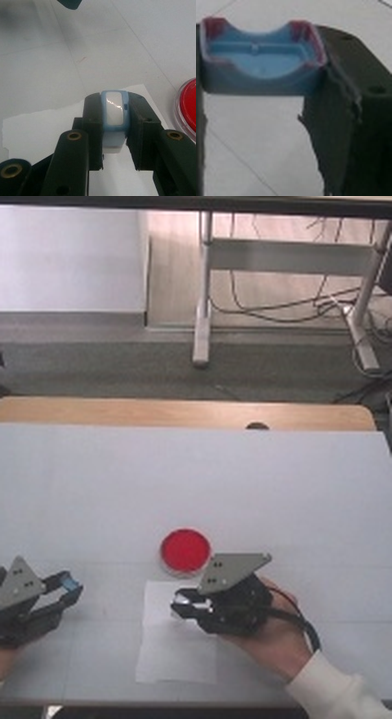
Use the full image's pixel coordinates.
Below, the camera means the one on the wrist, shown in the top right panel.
Along the optical axis, the point at (283, 17) is offset behind the point at (336, 136) by 10.0 cm.
Between the point at (351, 143) and the point at (258, 181), the one that comes first in depth is the point at (351, 143).
From the viewpoint of this photo, the point at (217, 118) is 15.8 cm away.
The depth of the point at (355, 117) is 8.1 cm.
The 3D distance between the point at (351, 143) and the point at (258, 181) comes to 7.1 cm.
